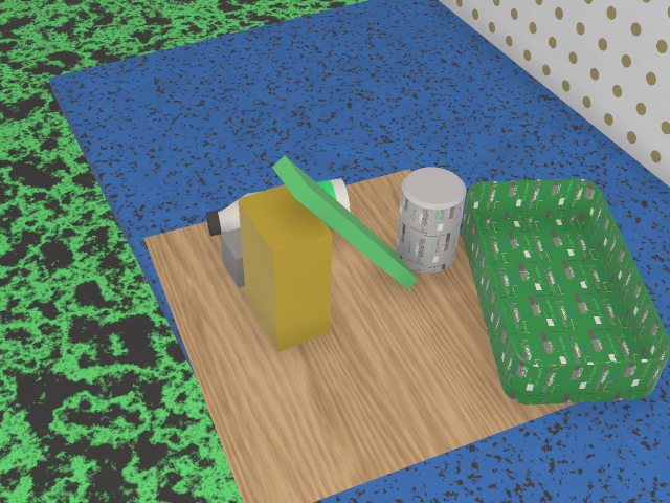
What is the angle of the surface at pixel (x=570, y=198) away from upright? approximately 0°
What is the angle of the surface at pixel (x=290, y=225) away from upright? approximately 90°
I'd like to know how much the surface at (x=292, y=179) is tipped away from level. approximately 36°
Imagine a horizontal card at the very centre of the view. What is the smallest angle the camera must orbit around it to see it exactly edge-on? approximately 45°
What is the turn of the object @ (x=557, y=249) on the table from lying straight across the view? approximately 86°
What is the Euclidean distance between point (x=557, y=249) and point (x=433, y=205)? approximately 0.203 m
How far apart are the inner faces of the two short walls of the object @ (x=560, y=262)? approximately 0.281 m
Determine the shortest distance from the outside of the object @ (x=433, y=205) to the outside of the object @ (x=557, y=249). approximately 0.014 m
